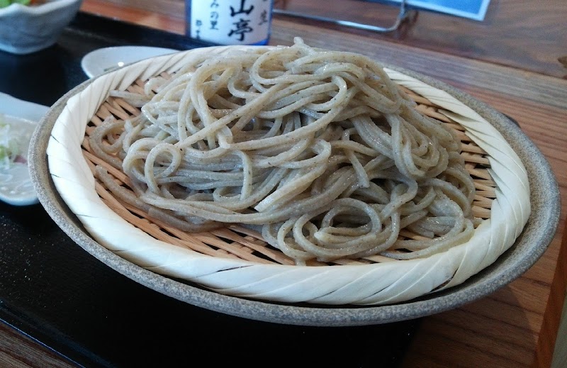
Operator: Say the depth of the pile of soba noodles at (291, 155). Give it in cm. Reply in plain English.
Robot: Its depth is about 33.4 centimeters.
Operator: how far away is the shallow white plate at (118, 57) from the camera in this shot
Give it in cm. Reply in plain English.
Robot: That's 53.8 centimeters.
Operator: How long is the pile of soba noodles at (291, 155) from one end to the other? Give it in cm. Reply in plain English.
Robot: Roughly 19.1 centimeters at its longest.
Operator: The woven bamboo basket at (246, 245) is how far from the camera? Give it in cm. Reply in plain English.
Robot: Looks like 32.6 centimeters.
Operator: What would the woven bamboo basket at (246, 245) measure tip to tip? Give it in cm. Reply in plain English.
Robot: About 21.2 centimeters, I think.
